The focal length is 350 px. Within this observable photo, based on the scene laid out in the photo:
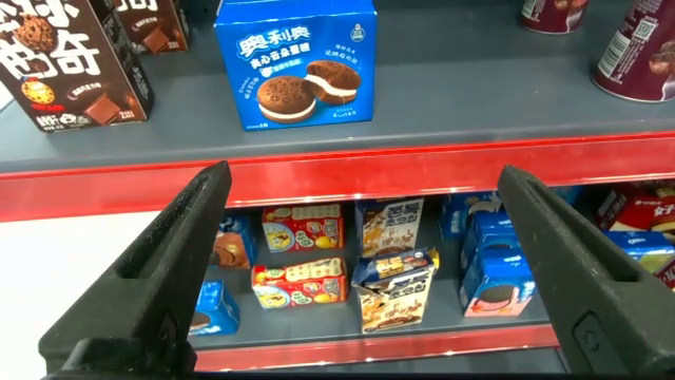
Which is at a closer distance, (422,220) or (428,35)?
(428,35)

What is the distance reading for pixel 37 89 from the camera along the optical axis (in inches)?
10.75

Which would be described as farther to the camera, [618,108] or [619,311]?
[618,108]

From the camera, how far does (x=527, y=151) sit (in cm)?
27.8

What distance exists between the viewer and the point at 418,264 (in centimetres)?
50.8

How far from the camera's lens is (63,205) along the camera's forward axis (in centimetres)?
28.0

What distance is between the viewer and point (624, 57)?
0.294m

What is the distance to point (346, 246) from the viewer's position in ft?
2.178

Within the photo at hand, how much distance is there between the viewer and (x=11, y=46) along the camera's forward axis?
0.249 metres

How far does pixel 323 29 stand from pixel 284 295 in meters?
0.464

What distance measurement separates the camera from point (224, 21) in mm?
225

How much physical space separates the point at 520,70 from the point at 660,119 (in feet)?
0.413

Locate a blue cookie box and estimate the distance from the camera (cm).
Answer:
(297, 64), 25.0 cm

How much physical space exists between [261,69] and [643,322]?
0.247 m

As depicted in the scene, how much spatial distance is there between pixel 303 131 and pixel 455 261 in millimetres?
477

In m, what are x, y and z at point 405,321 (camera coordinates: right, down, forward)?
(0.112, 0.208, 0.570)

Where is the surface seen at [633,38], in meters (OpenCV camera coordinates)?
(0.248, -0.133, 0.284)

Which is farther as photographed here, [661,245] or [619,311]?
[661,245]
